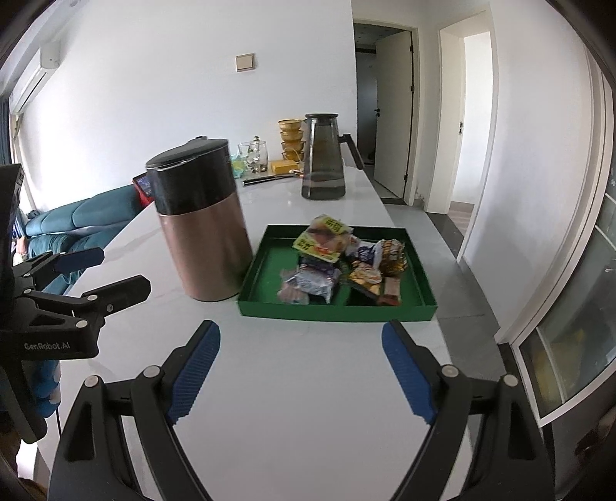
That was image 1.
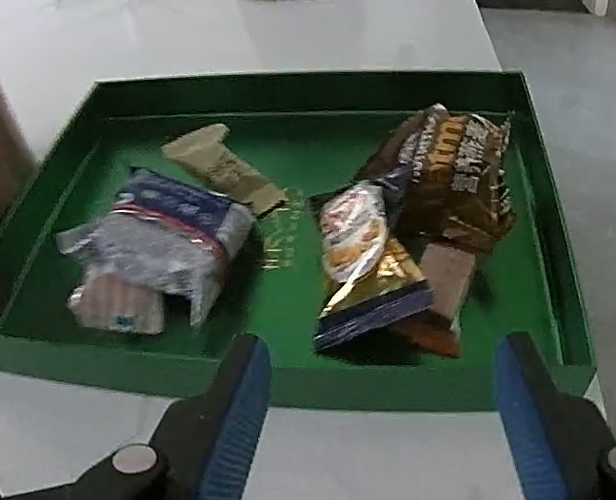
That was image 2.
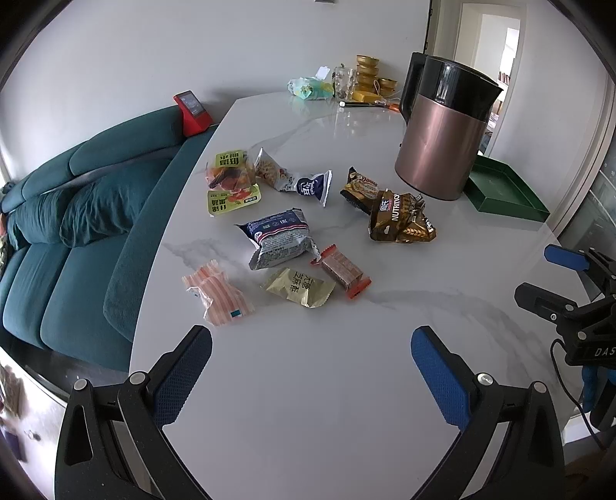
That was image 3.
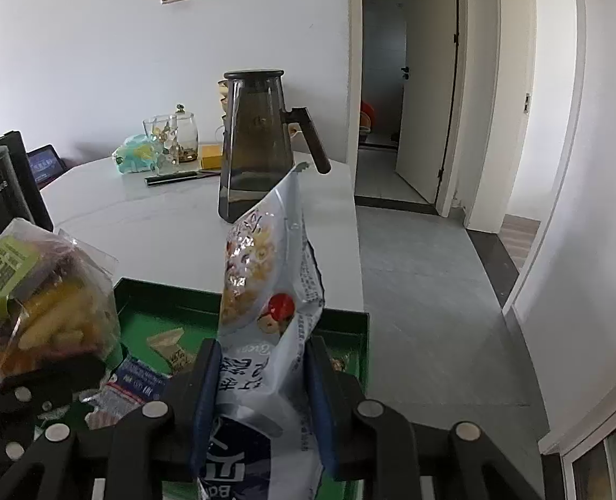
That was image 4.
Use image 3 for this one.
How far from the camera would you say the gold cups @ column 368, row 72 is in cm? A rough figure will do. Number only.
73

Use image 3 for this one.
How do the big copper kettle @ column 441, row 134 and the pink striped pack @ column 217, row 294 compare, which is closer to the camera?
pink striped pack

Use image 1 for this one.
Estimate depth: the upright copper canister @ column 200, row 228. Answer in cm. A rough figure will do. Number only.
30

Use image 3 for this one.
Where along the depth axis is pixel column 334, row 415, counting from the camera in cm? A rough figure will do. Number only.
17

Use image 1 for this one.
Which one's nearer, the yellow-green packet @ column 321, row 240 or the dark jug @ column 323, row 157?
yellow-green packet

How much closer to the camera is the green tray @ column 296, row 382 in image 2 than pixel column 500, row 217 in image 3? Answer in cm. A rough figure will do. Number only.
12

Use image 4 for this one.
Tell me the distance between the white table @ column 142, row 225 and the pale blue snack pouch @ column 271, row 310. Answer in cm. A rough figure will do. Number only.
50

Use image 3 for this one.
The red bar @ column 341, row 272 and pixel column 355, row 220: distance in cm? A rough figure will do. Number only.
10

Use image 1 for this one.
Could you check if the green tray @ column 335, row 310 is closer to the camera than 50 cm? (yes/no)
yes

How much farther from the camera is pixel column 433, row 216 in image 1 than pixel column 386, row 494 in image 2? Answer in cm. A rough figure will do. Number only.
194

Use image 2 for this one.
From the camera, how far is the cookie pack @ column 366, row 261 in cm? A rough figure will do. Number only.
24

